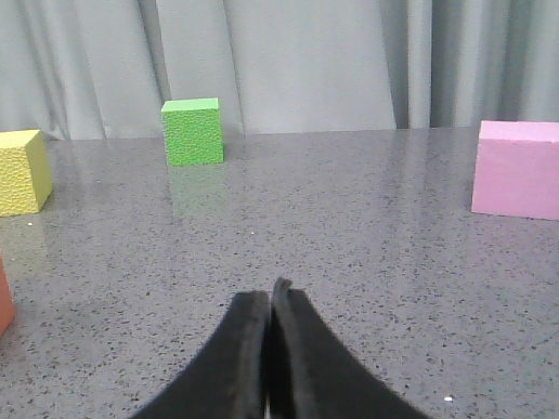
please estimate depth for pixel (x=550, y=327)
Answer: Around 27.5 centimeters.
please estimate depth for the pink cube at (x=523, y=169)
Answer: Around 39.1 centimeters.
please estimate depth for pixel (x=490, y=208)
Answer: Around 41.0 centimeters.
please estimate depth for pixel (x=179, y=315)
Answer: Around 29.9 centimeters.
please estimate depth for pixel (x=4, y=332)
Answer: Around 29.1 centimeters.
please estimate depth for pixel (x=479, y=47)
Answer: Around 66.0 centimeters.
From the camera's point of view, is pixel (x=41, y=363) more than 19 centimeters away? (Y/N)
Answer: Y.
From the camera, how far is pixel (x=182, y=84)?
Answer: Around 66.4 centimeters.
